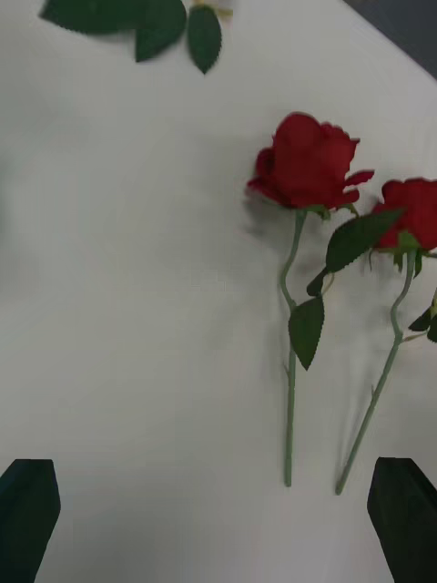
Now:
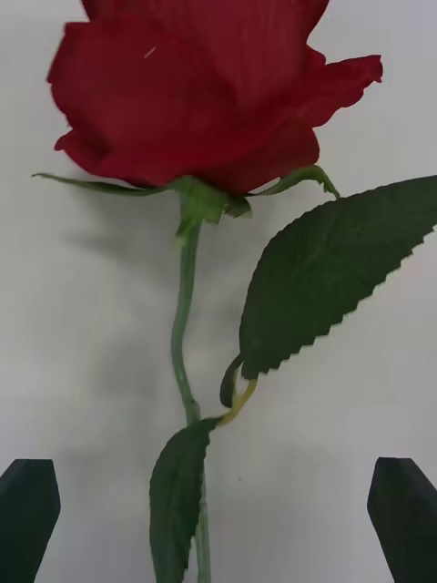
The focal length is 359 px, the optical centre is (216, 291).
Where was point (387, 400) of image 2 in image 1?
[364, 319]
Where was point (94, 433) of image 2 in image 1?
[244, 319]
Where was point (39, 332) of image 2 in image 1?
[227, 268]
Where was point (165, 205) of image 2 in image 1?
[277, 216]
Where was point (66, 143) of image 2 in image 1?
[264, 188]
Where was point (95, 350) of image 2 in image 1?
[247, 279]
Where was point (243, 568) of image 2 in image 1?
[302, 401]
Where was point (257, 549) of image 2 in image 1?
[308, 391]
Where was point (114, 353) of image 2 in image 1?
[254, 282]
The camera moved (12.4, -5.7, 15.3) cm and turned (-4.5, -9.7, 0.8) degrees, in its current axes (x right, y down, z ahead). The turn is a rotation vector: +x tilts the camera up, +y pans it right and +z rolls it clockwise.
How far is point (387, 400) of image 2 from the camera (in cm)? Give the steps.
In image 1: (364, 319)
Lens distortion: small
With the camera's turn undone = (364, 319) rotated by (4.5, 9.7, -0.8) degrees = (441, 289)
Parallax in y = 289 − 400 = -111 px
Pixels from centre = 289 − 291 = -2 px
Depth = (focal length × move down − pixels from centre × move ahead) / parallax = (359 × (-5.7) − (-2) × 15.3) / (-111) = (-2046.3 − (-30.6)) / (-111) = -2015.7 / (-111) = 18.2 cm
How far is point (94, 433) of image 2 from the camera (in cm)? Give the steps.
In image 1: (244, 319)
Lens distortion: small
With the camera's turn undone = (244, 319) rotated by (4.5, 9.7, -0.8) degrees = (307, 290)
Parallax in x = 307 − 94 = 213 px
Pixels from centre = 307 − 216 = 91 px
Depth = (focal length × move right − pixels from centre × move ahead) / parallax = (359 × 12.4 − 91 × 15.3) / 213 = (4451.6 − 1392.3) / 213 = 3059.3 / 213 = 14.4 cm
